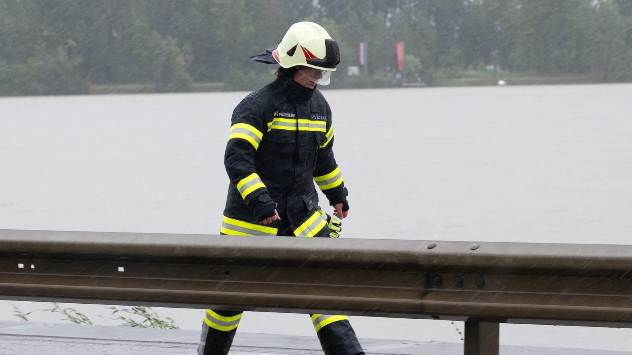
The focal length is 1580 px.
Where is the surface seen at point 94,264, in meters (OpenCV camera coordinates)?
(-0.98, 0.38, 7.05)

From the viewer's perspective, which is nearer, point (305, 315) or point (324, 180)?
point (324, 180)

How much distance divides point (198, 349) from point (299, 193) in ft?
4.79

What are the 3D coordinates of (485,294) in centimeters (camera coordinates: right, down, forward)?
(68, 47, 637)

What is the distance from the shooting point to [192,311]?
14459 mm

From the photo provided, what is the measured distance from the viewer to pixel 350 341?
7.17 meters

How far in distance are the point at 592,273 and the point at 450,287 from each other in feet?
1.97

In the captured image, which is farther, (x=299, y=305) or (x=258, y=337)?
(x=258, y=337)

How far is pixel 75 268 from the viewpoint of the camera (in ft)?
23.2

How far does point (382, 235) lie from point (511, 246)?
1384 centimetres

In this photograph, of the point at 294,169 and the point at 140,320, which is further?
the point at 140,320

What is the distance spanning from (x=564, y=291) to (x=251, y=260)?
1362mm

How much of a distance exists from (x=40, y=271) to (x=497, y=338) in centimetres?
212

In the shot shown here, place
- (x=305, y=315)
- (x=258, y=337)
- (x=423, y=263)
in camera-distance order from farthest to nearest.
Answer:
(x=305, y=315) > (x=258, y=337) > (x=423, y=263)

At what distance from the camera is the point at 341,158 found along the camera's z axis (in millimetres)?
38264

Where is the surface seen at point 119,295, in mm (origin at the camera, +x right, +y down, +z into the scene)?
(-856, 515, 6930)

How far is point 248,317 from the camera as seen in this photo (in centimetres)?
1363

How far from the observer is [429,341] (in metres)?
9.10

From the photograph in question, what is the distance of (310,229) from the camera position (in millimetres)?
7220

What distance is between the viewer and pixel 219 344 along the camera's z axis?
24.2 feet

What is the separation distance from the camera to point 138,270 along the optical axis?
6.96 m

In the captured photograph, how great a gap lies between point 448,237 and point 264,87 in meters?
13.8

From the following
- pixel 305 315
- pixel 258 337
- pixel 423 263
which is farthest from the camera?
pixel 305 315
